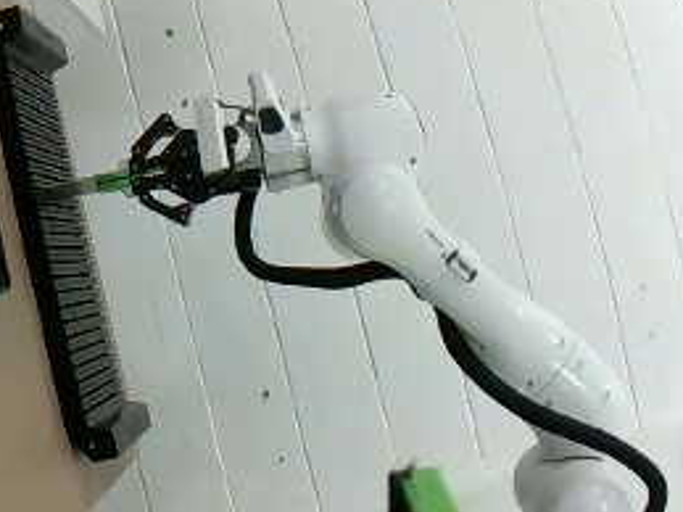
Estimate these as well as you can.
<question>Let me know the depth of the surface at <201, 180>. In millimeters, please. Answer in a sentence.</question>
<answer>The distance from the camera to the surface at <201, 180> is 978 mm.</answer>
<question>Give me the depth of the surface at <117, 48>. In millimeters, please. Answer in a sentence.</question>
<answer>The estimated depth of the surface at <117, 48> from the camera is 2115 mm.</answer>
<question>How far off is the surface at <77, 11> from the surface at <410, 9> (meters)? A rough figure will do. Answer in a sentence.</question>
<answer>The estimated distance from the surface at <77, 11> to the surface at <410, 9> is 0.92 m.</answer>
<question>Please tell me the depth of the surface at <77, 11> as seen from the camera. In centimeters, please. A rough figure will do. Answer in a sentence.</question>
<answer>Seen from the camera, the surface at <77, 11> lies at a depth of 142 cm.</answer>
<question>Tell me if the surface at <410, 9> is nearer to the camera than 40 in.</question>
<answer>no</answer>
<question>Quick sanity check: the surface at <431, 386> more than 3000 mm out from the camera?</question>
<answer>no</answer>
